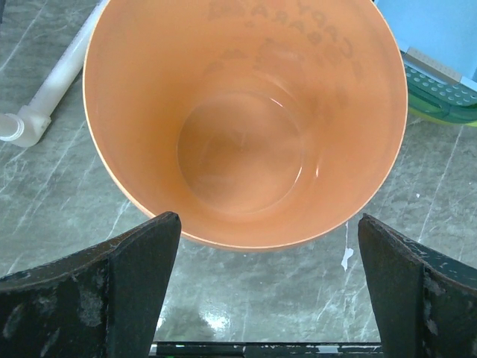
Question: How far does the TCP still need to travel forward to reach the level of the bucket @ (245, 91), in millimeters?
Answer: 321

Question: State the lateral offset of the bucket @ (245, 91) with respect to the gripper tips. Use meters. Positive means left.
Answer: 0.049

